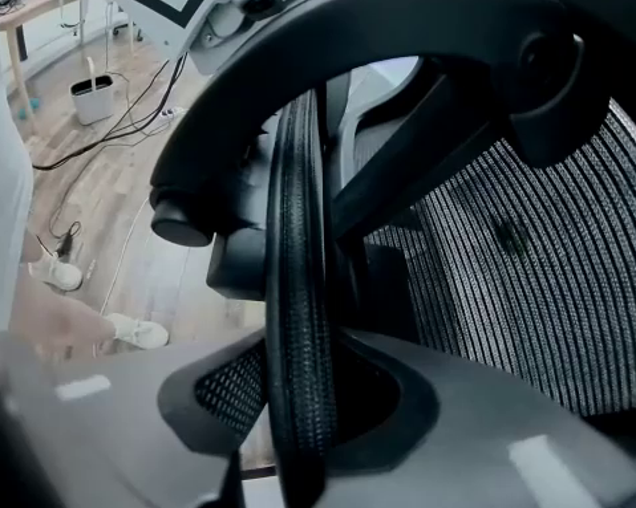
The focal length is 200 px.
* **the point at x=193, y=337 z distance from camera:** 73 centimetres.
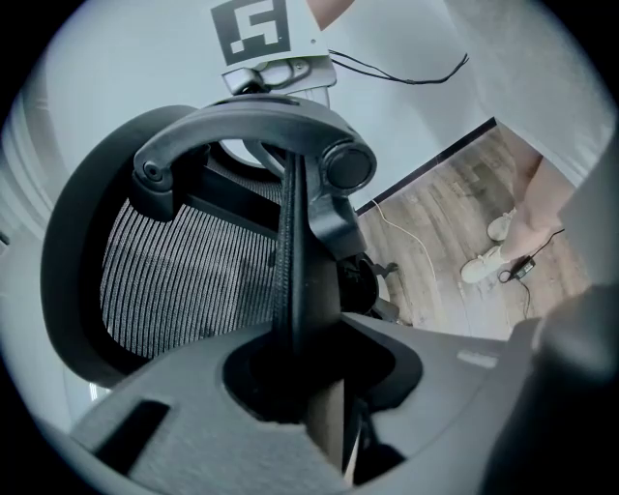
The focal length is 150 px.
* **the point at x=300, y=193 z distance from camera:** 10 centimetres.
